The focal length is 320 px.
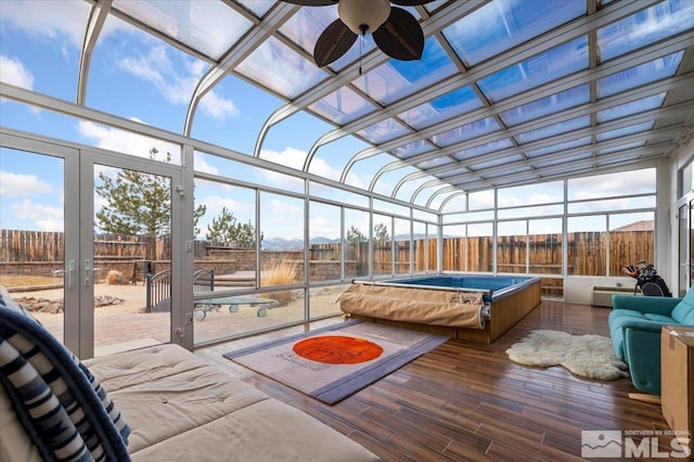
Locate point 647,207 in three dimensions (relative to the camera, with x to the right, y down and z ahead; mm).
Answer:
(6636, -514, 7105)

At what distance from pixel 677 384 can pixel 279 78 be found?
14.8 feet

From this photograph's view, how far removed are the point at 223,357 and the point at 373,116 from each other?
3.79 meters

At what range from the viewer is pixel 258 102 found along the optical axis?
4500mm

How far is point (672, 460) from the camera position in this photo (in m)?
1.92

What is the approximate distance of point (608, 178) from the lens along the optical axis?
301 inches

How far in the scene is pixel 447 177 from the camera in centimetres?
858

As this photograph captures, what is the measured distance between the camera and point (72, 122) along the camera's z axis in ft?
10.7

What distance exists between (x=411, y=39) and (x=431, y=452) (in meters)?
2.84

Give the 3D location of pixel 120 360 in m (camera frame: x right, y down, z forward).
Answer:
(-1.44, 0.82, 2.05)

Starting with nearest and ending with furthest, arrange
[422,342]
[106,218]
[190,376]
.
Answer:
[190,376] → [106,218] → [422,342]

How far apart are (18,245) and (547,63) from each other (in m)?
5.75

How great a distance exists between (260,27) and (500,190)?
320 inches

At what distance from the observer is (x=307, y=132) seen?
5.41 metres

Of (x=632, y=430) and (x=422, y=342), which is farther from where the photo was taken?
(x=422, y=342)

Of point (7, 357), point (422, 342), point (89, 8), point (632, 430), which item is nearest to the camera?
point (7, 357)

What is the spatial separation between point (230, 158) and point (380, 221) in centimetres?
410

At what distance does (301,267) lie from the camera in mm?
5707

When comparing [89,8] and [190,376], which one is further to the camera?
[89,8]

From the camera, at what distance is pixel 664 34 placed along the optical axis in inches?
127

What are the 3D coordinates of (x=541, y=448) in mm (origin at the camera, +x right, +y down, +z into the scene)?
(1211, 1352, 2004)

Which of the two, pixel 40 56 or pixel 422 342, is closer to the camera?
pixel 40 56

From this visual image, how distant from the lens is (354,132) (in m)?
5.30
